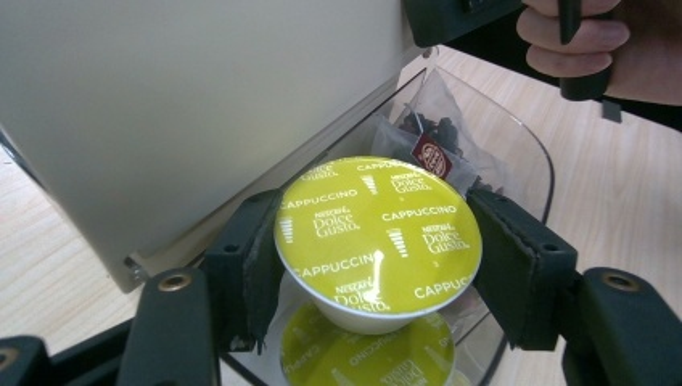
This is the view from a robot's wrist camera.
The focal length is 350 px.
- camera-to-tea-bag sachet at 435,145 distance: 15.2 cm.
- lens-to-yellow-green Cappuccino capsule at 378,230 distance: 8.5 cm.
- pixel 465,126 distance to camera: 17.0 cm.
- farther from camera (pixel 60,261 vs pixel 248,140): Pixel 60,261.
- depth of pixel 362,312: 7.2 cm.
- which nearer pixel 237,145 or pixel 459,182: Pixel 237,145.
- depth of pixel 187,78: 7.4 cm.
